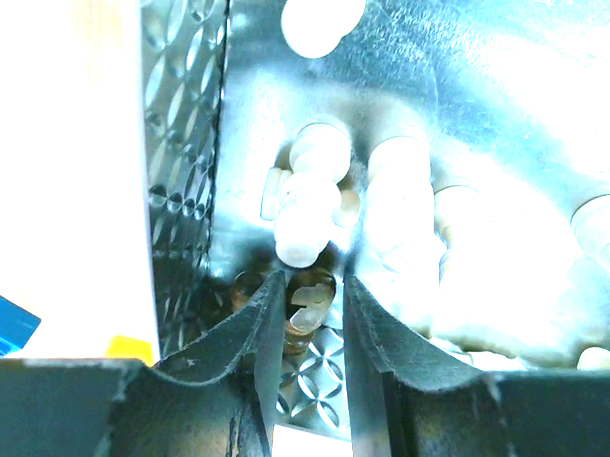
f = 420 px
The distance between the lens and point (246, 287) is 0.16m.
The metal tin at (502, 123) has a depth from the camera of 0.11m.
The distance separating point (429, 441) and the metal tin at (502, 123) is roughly 0.09m.
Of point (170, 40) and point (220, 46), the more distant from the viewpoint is point (220, 46).
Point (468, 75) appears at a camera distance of 0.10m.
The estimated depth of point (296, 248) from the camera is 0.10m.
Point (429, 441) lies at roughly 0.05m from the camera.
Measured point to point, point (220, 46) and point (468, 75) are 0.06m apart.
